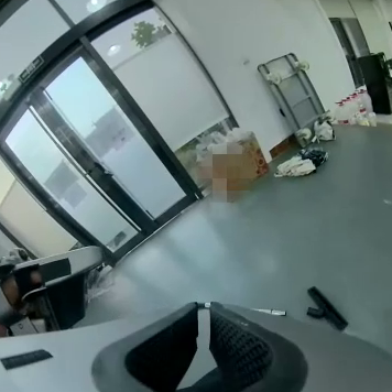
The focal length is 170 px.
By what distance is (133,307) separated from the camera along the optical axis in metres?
1.266

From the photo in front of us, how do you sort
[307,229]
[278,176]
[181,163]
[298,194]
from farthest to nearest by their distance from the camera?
[181,163]
[278,176]
[298,194]
[307,229]

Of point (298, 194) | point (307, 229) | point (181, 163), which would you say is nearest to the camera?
point (307, 229)

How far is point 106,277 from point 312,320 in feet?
8.036

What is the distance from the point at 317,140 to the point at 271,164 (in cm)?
66.2

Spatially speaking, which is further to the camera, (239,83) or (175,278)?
(239,83)

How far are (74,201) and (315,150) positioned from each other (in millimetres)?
2879

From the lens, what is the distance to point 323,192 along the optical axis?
1130 millimetres

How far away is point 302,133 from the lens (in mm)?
1775

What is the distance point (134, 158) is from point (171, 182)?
534mm

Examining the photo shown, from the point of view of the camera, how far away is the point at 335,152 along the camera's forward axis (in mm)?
1437

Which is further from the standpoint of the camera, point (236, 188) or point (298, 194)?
point (236, 188)

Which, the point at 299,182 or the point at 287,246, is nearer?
the point at 287,246

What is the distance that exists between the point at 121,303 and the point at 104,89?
7.575ft

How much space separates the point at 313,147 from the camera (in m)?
1.658

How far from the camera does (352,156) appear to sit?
122.7cm

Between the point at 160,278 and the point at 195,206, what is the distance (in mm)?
1059

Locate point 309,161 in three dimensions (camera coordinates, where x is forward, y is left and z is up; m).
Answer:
(1.408, -1.088, 0.364)

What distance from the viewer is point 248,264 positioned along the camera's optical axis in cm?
101.2

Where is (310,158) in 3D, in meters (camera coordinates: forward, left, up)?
(1.460, -1.143, 0.413)

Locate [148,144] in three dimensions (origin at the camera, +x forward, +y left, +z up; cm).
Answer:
(194.0, 55.4, 61.3)

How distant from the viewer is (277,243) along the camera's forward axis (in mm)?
1024

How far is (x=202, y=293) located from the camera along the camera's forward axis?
1.026 meters
